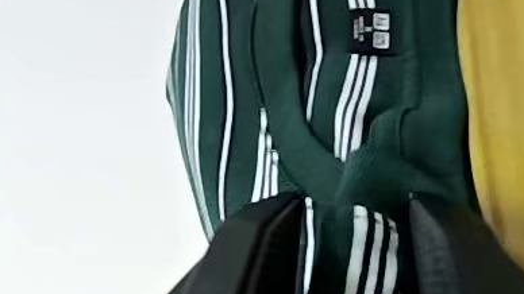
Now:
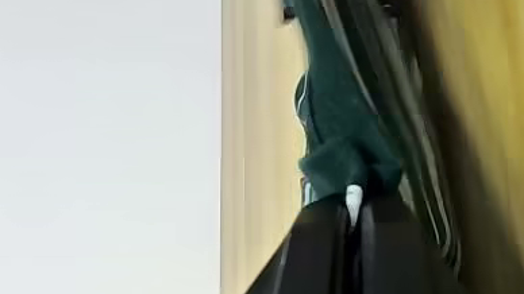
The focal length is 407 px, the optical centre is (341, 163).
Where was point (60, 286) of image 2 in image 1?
out of view
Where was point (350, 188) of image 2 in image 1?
moved
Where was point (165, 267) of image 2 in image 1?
[90, 291]
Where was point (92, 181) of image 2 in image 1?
[18, 192]
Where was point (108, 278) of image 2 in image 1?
out of view
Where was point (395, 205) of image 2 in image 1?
on the gripper
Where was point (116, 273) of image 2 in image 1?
out of view
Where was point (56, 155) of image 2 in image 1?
out of view
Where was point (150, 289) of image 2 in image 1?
out of view
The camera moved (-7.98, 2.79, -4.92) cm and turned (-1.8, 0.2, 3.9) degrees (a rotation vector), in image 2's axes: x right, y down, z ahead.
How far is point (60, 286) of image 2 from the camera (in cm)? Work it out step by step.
Match in image 1: out of view, so can't triangulate
Depth by eye ~ 60.7 cm
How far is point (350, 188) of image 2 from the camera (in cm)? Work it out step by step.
Match in image 1: it moved, so can't triangulate
Depth by eye ~ 8.6 cm
